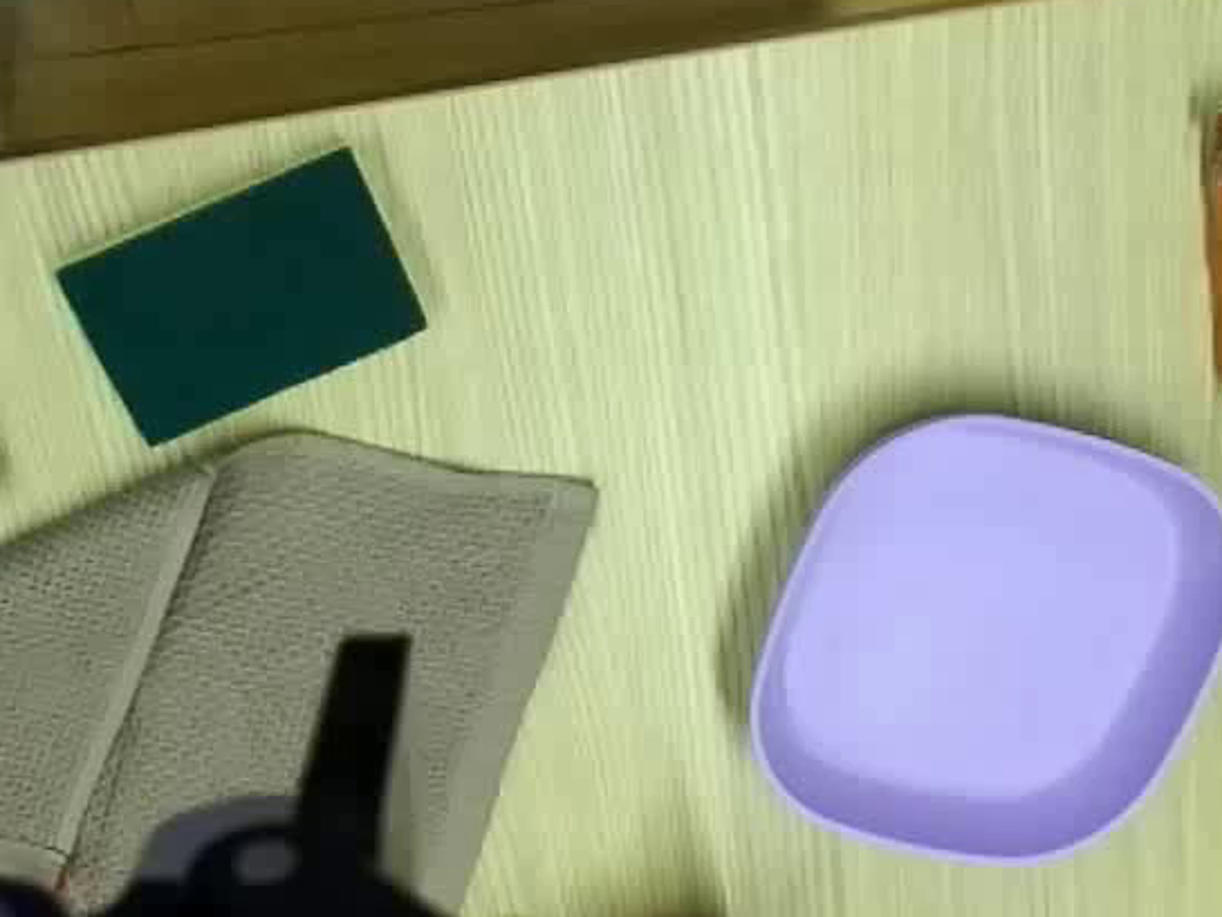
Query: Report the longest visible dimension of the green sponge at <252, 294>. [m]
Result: 0.108
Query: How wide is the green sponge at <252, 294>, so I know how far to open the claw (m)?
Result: 0.069
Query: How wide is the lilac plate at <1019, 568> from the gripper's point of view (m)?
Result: 0.177
